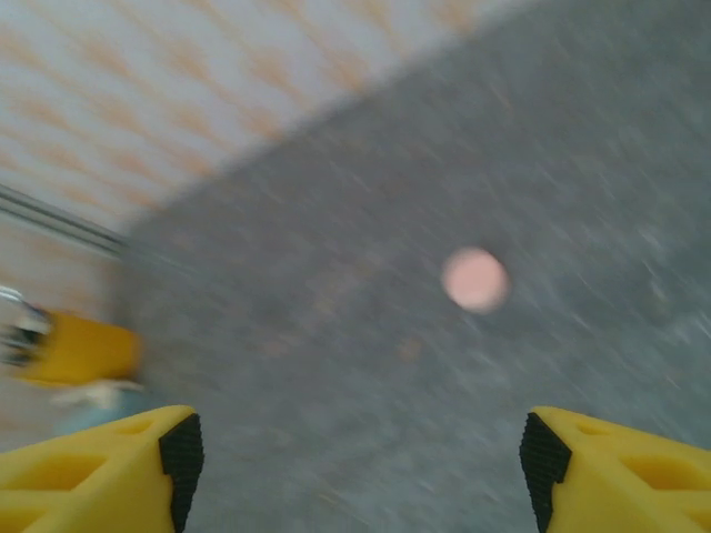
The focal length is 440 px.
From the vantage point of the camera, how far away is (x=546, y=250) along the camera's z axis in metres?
0.351

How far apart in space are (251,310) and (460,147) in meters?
0.300

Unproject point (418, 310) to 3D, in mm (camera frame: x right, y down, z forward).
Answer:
(53, 43, 397)

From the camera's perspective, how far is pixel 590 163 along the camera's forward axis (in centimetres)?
35.6

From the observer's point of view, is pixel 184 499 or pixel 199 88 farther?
pixel 199 88

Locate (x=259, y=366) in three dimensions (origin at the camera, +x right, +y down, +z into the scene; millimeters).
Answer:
(-111, 115, 481)

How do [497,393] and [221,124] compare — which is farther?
[221,124]

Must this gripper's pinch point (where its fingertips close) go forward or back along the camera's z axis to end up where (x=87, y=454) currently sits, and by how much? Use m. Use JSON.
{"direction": "back", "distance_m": 0.023}

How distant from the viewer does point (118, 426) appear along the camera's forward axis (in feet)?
0.260

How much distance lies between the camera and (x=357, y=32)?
48.6 cm

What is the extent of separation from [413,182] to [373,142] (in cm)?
8.7

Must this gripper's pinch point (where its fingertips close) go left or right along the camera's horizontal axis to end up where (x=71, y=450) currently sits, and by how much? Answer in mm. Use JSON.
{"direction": "left", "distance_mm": 48}

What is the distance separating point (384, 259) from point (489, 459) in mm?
202

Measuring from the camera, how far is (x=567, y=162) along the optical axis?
36.7cm

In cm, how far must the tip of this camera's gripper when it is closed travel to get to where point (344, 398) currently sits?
32.7

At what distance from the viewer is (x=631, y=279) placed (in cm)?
31.0

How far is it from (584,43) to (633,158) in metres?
0.134

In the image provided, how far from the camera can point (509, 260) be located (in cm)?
36.5

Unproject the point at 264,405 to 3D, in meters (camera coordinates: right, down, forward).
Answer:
(-0.100, 0.151, 0.457)

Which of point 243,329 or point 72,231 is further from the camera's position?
point 72,231

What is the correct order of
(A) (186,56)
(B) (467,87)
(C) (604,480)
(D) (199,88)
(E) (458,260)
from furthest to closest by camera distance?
(D) (199,88), (A) (186,56), (B) (467,87), (E) (458,260), (C) (604,480)

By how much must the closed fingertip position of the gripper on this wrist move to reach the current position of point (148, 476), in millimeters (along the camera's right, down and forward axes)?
(-36, 1, -21)

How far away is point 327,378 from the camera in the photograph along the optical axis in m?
0.426

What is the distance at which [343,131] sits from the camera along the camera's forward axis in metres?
0.541

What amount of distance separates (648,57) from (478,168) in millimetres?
162

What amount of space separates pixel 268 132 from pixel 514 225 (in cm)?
38.9

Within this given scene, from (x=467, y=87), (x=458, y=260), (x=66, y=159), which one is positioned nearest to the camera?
(x=458, y=260)
